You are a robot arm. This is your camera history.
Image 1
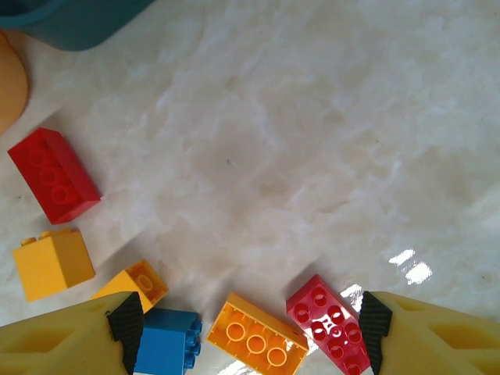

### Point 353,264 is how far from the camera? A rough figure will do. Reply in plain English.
The range from the camera to point 353,264 is 220mm.

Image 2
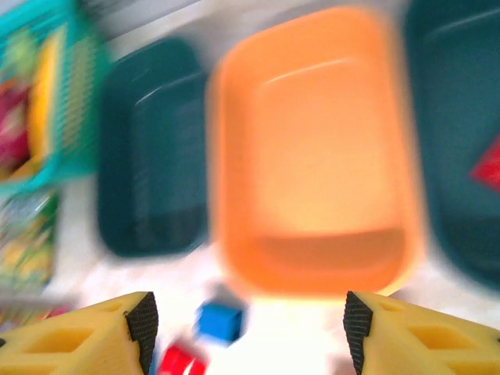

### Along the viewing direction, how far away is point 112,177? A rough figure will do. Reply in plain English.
The range from the camera to point 112,177 is 395mm.

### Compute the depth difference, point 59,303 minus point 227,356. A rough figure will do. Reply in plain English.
Point 59,303 sits deeper in the scene than point 227,356, by 125mm.

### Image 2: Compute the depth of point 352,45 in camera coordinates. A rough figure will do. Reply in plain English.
The distance between the lens and point 352,45 is 277mm.

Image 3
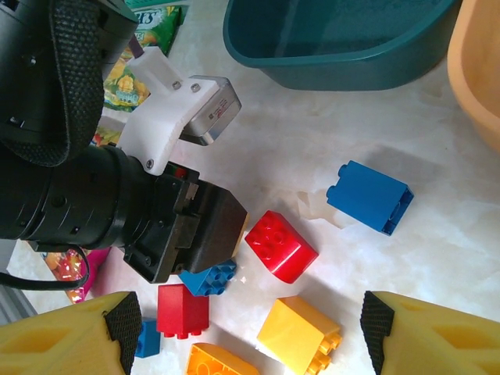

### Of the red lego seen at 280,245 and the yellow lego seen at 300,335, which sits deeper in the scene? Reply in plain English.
Of the red lego seen at 280,245 and the yellow lego seen at 300,335, the more remote from the camera is the red lego.

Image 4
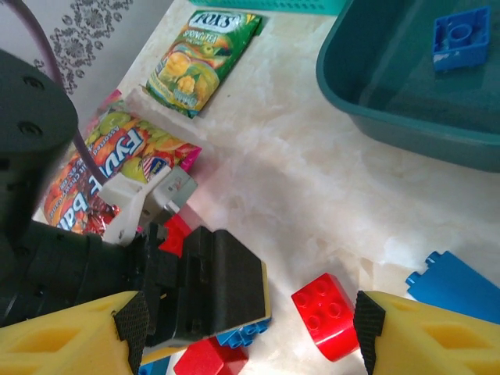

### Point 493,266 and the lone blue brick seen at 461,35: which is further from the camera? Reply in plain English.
For point 493,266 versus the lone blue brick seen at 461,35, the deeper object is the lone blue brick seen at 461,35.

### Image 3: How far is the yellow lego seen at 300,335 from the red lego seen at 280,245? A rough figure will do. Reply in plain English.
The red lego seen at 280,245 lies at a distance from the yellow lego seen at 300,335 of about 62mm.

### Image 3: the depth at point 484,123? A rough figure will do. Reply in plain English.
In camera coordinates, point 484,123 has a depth of 131mm.

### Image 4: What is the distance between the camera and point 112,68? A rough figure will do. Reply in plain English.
The distance between the lens and point 112,68 is 560mm.

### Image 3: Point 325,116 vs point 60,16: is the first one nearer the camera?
No.

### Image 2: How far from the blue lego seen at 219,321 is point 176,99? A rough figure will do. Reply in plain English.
The distance of point 176,99 from the blue lego seen at 219,321 is about 275mm.

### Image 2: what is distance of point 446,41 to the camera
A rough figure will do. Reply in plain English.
The distance from the camera to point 446,41 comes out to 275mm.

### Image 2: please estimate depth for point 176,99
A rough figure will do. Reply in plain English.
The picture puts point 176,99 at a depth of 402mm.

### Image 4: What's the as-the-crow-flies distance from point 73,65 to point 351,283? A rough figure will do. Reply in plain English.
The actual distance between point 73,65 and point 351,283 is close to 557mm.

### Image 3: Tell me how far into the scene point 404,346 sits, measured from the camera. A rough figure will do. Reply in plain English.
Point 404,346 sits 70mm from the camera.

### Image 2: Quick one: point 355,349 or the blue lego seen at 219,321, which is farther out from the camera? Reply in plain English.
Of the blue lego seen at 219,321 and point 355,349, the one farther from the camera is the blue lego seen at 219,321.

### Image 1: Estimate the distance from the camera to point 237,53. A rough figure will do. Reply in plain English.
Point 237,53 is at a depth of 226mm.

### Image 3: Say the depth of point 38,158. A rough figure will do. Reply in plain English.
The estimated depth of point 38,158 from the camera is 125mm.

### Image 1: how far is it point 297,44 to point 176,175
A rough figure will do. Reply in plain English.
The Euclidean distance from point 297,44 to point 176,175 measures 131mm.

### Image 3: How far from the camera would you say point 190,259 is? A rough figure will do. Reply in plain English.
In camera coordinates, point 190,259 has a depth of 198mm.

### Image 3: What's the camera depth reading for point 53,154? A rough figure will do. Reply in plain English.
In camera coordinates, point 53,154 has a depth of 125mm.

